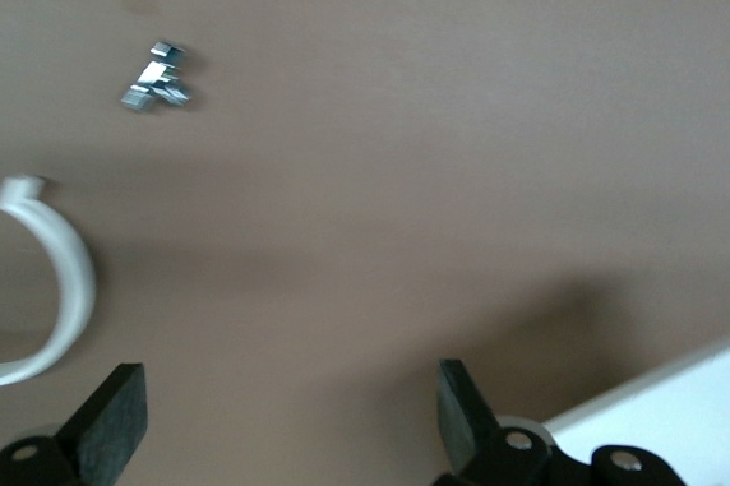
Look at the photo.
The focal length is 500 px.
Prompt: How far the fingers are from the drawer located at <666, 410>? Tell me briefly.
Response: My estimate: 251 millimetres.

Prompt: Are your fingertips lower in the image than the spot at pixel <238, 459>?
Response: No.

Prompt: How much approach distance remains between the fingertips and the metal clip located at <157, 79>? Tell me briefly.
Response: 212 millimetres more.

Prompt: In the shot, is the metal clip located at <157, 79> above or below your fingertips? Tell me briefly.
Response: In the shot, the metal clip located at <157, 79> is above the fingertips.

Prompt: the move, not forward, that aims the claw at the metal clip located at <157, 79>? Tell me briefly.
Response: The move is 114 millimetres to the left and 122 millimetres up.

